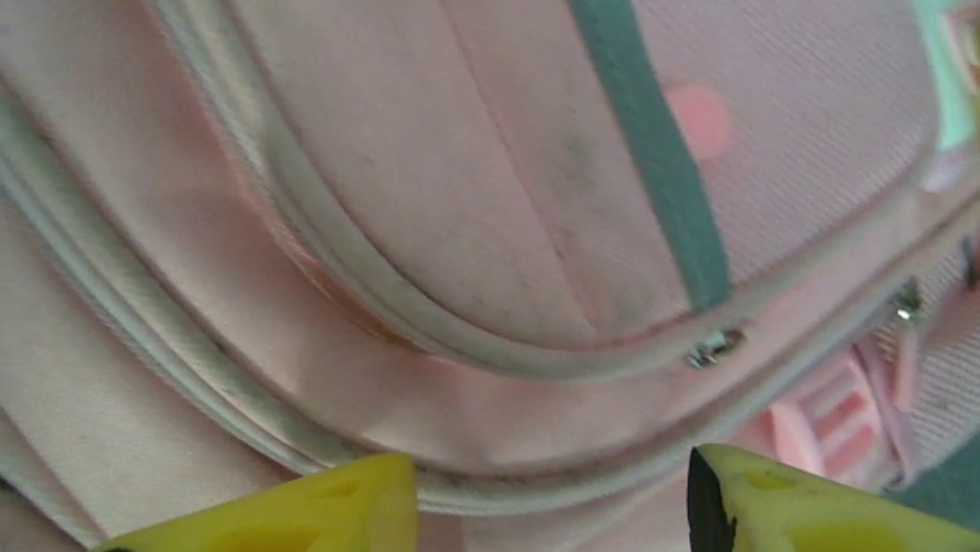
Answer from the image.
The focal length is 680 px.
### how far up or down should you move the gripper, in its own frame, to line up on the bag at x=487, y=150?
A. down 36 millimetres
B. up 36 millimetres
B

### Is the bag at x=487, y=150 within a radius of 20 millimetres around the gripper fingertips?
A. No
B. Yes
A

